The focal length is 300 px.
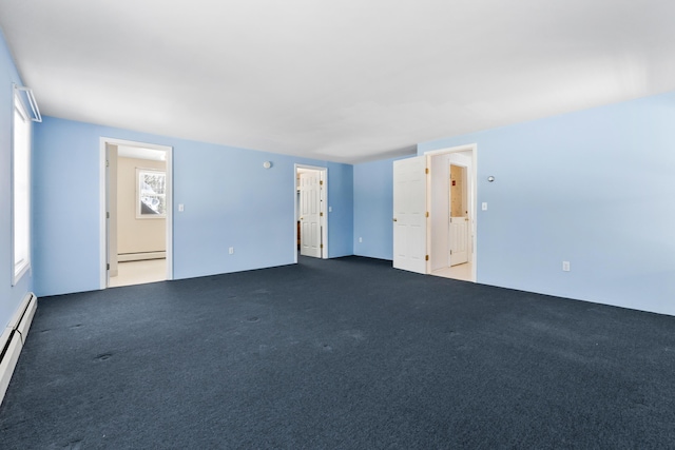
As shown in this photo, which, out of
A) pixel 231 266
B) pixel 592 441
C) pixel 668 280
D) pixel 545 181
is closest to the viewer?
pixel 592 441

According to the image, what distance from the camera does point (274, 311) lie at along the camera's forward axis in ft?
10.8

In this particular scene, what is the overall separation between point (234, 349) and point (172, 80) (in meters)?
2.50

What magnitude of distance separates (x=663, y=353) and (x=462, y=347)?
1509mm

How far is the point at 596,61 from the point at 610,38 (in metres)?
0.36

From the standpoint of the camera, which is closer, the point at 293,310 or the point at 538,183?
the point at 293,310

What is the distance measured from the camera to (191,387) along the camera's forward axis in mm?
1848

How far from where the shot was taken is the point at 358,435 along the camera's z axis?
1434 mm

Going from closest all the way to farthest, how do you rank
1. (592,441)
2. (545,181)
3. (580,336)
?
(592,441) → (580,336) → (545,181)

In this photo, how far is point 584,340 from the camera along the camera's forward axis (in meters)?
2.51

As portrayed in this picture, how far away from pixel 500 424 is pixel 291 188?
5.40 m

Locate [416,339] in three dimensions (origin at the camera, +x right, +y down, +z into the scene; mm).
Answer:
(673, 984, 2529)

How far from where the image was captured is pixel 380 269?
5.71 m

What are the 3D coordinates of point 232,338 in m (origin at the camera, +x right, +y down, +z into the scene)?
(-0.91, 0.99, 2.56)

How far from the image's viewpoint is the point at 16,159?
9.90ft

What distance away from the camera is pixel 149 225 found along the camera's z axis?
7.04 metres

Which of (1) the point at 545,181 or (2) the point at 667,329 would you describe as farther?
(1) the point at 545,181

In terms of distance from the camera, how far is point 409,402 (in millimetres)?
1689

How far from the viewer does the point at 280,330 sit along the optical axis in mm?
2738

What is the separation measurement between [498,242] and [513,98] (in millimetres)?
2063

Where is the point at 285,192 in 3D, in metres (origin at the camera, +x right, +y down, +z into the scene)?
(-1.09, -0.68, 6.18)

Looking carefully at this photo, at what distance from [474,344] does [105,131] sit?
5278 mm

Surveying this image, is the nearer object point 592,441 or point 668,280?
point 592,441
